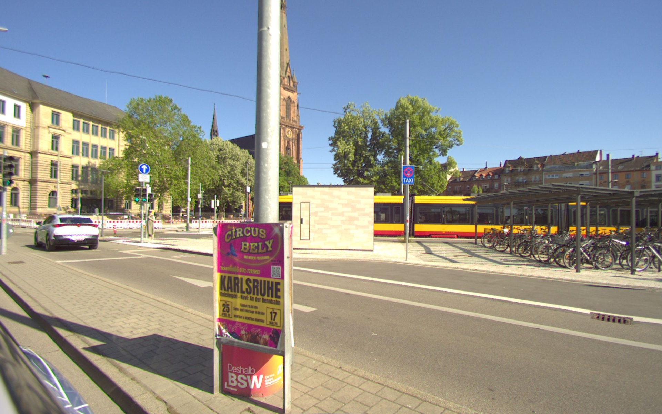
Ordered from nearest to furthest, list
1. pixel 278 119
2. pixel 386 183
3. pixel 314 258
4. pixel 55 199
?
pixel 278 119 → pixel 314 258 → pixel 386 183 → pixel 55 199

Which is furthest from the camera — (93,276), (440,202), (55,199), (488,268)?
(55,199)

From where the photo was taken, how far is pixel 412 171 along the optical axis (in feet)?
38.7

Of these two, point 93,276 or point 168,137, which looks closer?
point 93,276

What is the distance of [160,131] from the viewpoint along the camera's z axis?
54.0 meters

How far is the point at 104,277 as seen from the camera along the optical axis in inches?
330

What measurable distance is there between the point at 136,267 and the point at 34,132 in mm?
63209

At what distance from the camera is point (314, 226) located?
15405 millimetres

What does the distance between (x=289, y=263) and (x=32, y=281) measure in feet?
21.8

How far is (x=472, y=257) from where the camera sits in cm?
1411

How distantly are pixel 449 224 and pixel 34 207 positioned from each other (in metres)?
63.3

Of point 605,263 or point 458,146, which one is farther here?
point 458,146

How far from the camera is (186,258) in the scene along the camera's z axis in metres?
13.0

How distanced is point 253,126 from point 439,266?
935 cm

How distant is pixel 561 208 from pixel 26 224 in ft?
188

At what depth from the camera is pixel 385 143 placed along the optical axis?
54390 mm

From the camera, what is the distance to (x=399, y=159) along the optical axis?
50950 millimetres

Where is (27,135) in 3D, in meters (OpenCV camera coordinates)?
(-47.89, -10.92, 55.27)

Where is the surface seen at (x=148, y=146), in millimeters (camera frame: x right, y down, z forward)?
(-27014, -8754, 52356)

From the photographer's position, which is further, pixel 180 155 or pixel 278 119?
pixel 180 155

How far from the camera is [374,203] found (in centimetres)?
1524

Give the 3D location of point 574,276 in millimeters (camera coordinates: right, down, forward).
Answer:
(6451, 1769, 8905)

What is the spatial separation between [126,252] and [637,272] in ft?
61.8
